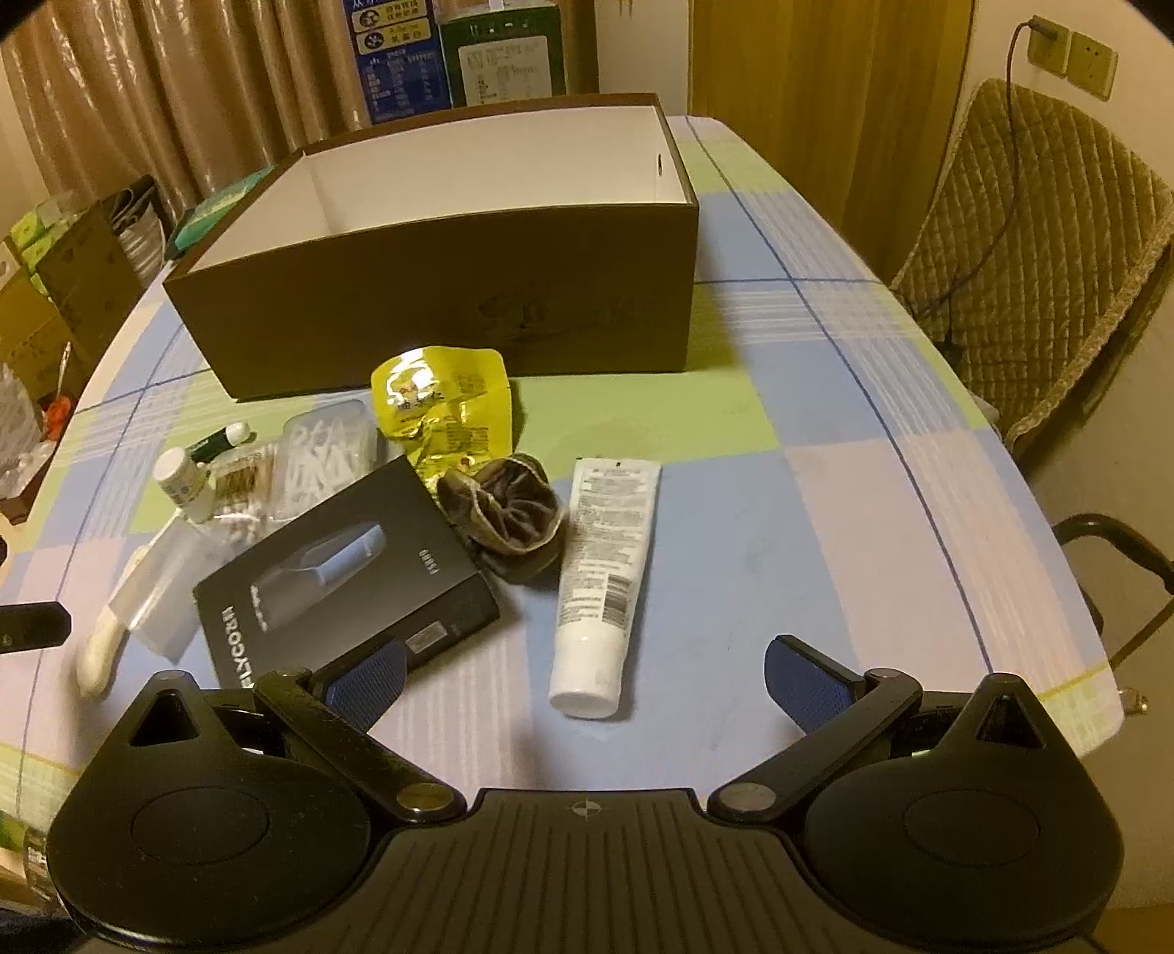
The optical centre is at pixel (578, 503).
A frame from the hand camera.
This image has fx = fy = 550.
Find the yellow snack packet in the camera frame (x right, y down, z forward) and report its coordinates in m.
(-0.080, -0.059, 0.299)
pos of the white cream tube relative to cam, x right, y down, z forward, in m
(0.016, -0.006, 0.280)
